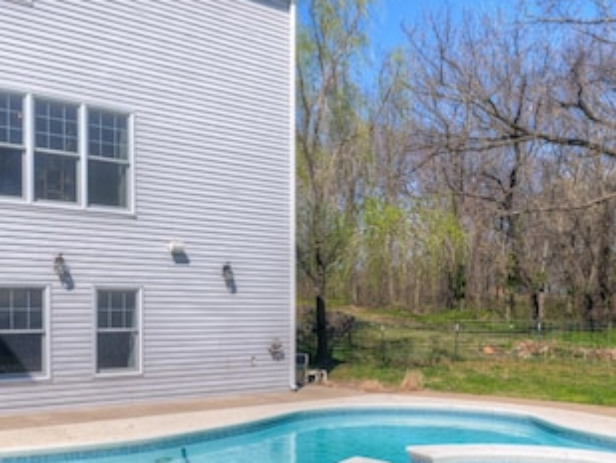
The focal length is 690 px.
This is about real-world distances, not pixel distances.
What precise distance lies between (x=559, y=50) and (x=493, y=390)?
35.0ft

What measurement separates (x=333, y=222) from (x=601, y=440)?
8050 millimetres

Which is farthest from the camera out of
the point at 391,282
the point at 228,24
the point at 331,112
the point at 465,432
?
the point at 391,282

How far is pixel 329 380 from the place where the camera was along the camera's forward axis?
14.1 metres

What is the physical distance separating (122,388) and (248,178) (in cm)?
433

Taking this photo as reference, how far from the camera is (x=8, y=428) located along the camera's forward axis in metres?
8.22

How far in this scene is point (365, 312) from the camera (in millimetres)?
22557

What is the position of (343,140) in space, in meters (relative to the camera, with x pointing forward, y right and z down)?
(19.49, 0.93, -2.39)

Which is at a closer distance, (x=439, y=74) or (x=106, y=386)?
(x=106, y=386)

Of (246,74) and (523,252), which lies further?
(523,252)

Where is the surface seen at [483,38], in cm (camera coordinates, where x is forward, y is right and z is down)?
(2094, 487, -530)

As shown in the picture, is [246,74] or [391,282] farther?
[391,282]

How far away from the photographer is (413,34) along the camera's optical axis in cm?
2115

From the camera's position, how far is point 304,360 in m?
13.8

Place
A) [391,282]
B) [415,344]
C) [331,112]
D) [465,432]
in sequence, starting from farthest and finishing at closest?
[391,282]
[331,112]
[415,344]
[465,432]

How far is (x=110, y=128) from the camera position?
1091 centimetres

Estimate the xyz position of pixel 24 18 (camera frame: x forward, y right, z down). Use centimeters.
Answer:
(1017, -408, -301)

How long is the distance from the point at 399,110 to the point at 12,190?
14.9 metres

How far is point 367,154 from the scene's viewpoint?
20.4 m

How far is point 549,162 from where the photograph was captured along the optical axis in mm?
21993

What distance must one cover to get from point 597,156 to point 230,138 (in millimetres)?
11057

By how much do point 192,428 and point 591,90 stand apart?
575 inches

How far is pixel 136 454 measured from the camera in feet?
25.3
